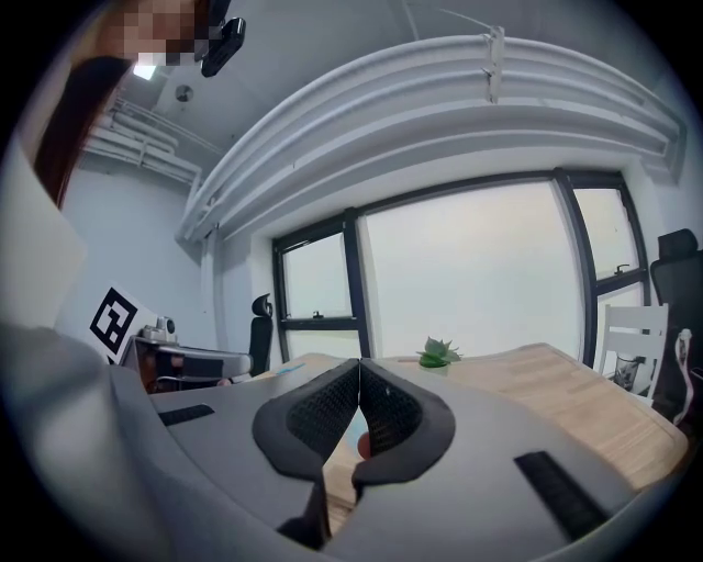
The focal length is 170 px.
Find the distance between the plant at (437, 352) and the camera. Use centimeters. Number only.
49
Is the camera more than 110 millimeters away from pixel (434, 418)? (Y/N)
N
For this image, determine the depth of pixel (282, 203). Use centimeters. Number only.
126
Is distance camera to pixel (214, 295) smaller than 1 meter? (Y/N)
N
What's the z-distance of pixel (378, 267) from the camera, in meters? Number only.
1.25
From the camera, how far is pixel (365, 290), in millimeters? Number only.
1217
